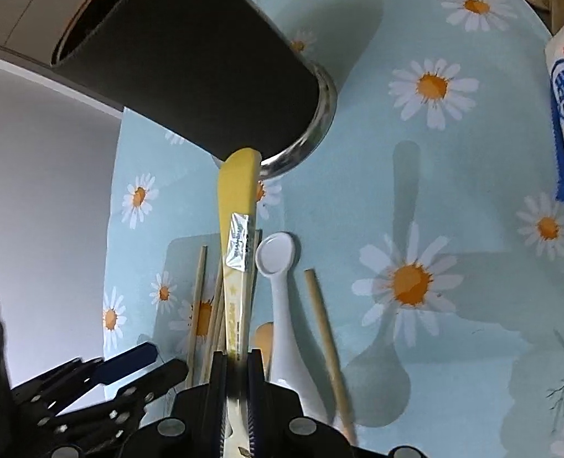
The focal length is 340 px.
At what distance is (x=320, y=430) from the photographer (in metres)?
0.07

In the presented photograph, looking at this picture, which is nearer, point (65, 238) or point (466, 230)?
point (466, 230)

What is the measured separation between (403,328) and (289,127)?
5.76 inches

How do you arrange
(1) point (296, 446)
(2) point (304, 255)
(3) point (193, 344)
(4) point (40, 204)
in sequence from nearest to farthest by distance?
1. (1) point (296, 446)
2. (2) point (304, 255)
3. (3) point (193, 344)
4. (4) point (40, 204)

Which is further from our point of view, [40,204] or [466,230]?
[40,204]

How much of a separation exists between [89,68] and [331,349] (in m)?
0.20

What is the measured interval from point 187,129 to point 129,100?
46mm

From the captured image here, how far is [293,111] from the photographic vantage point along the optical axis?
0.719ft

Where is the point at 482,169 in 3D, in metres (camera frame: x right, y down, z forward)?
(0.120, -0.039, 0.175)

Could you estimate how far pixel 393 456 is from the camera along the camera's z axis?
0.206 feet

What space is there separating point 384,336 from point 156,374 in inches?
5.90

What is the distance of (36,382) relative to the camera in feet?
0.63

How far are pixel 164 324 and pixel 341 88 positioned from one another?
240 mm

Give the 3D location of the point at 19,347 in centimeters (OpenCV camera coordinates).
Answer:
(-102.0, 43.5, 97.3)

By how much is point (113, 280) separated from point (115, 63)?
254 millimetres

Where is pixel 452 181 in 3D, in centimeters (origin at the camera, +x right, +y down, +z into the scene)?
(10.2, -3.1, 18.4)

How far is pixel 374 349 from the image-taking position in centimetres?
18.3

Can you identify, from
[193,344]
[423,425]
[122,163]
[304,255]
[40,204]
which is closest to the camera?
[423,425]

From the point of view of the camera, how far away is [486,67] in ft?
0.60

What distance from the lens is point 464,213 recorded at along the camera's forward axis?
0.18m

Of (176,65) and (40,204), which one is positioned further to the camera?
(40,204)

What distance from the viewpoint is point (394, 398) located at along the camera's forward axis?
0.17m

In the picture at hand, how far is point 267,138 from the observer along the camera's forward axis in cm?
22.5
